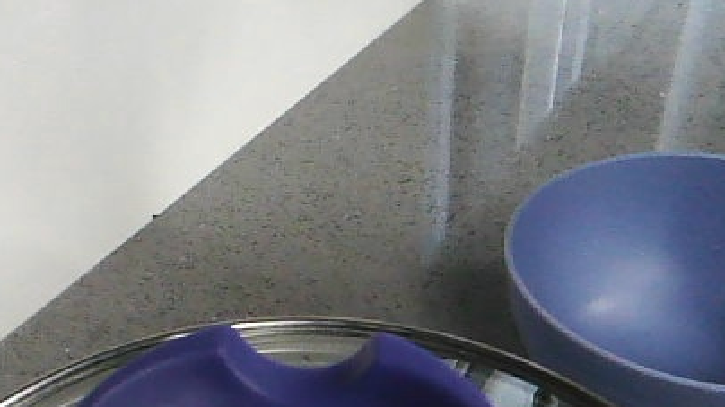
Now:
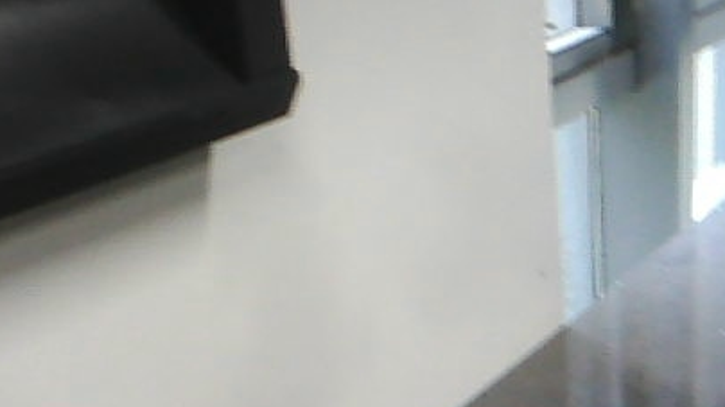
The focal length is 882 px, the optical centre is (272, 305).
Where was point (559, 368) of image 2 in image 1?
[428, 37]
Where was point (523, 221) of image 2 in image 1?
out of view
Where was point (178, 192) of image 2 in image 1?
out of view
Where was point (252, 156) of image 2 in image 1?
out of view
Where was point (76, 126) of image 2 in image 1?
out of view
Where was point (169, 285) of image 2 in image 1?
out of view
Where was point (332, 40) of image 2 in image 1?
out of view
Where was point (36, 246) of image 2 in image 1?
out of view
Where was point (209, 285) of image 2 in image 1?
out of view
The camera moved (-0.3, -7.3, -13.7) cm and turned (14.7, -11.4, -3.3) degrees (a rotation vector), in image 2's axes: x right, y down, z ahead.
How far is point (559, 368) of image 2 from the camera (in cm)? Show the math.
Match in image 1: (428, 37)
Lens distortion: small
With the camera's turn undone = (428, 37) rotated by (-14.7, 11.4, 3.3) degrees = (617, 278)
Parallax in y = 278 - 368 = -90 px
Pixels from centre = 278 - 305 = -27 px
Depth = (focal length × move down - pixels from centre × move ahead) / parallax = (882 × (-7.3) - (-27) × (-13.7)) / (-90) = (-6438.6 - 369.9) / (-90) = -6808.5 / (-90) = 75.7 cm
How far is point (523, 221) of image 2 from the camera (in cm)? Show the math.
Match in image 1: out of view, so can't triangulate
Depth by eye ≈ 75.6 cm
